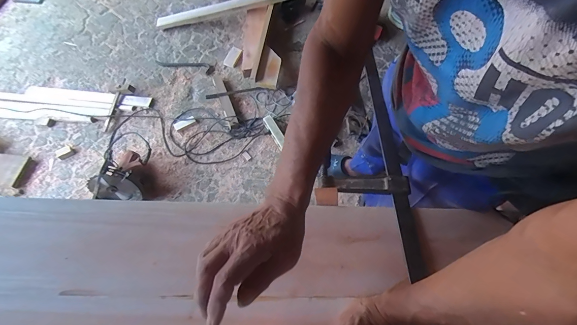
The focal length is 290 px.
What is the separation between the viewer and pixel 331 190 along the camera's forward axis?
0.52m

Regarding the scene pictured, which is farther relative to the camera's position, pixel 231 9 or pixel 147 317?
pixel 231 9

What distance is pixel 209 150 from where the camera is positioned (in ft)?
4.44

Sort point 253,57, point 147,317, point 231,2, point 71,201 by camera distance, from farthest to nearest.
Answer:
point 231,2 > point 253,57 > point 71,201 > point 147,317

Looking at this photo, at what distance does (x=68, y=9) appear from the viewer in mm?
1659

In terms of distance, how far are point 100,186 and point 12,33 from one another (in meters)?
1.22

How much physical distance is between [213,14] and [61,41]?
2.714 ft

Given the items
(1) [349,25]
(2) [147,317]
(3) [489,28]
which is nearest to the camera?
(3) [489,28]

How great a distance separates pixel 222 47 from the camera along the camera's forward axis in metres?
1.64

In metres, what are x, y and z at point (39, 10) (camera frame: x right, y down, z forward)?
(-1.409, -0.860, 1.656)

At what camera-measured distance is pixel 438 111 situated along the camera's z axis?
1.084 feet

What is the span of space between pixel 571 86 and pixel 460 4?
0.09 m

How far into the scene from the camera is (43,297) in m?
0.42

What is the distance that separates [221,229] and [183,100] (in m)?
1.15

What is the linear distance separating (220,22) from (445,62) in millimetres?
1731

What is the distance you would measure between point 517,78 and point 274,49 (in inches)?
57.94

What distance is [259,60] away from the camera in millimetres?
1459

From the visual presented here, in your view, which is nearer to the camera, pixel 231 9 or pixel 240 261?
pixel 240 261

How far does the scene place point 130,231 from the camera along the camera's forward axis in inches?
18.25

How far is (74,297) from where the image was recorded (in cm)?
41.8

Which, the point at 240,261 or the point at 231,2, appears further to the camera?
the point at 231,2

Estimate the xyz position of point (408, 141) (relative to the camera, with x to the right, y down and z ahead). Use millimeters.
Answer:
(184, -31, 446)

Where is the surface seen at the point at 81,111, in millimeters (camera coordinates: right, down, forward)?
(-987, -243, 1390)
